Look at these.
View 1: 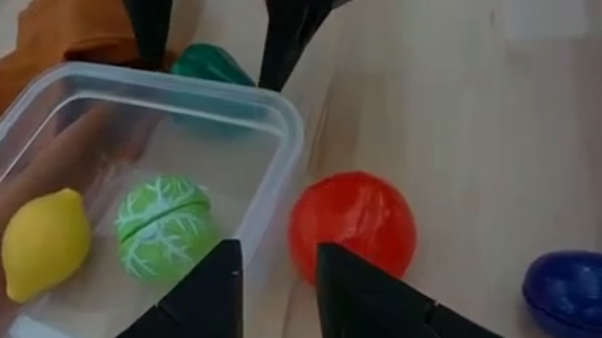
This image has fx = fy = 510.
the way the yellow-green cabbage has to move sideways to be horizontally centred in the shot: right.
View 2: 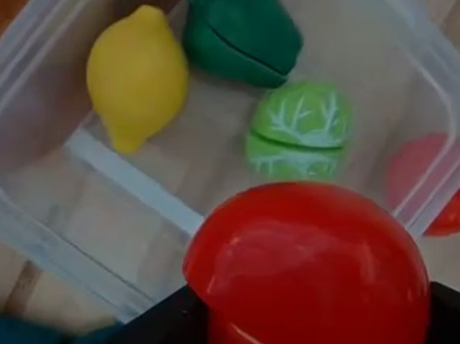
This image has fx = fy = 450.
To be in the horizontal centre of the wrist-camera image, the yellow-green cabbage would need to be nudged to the left.
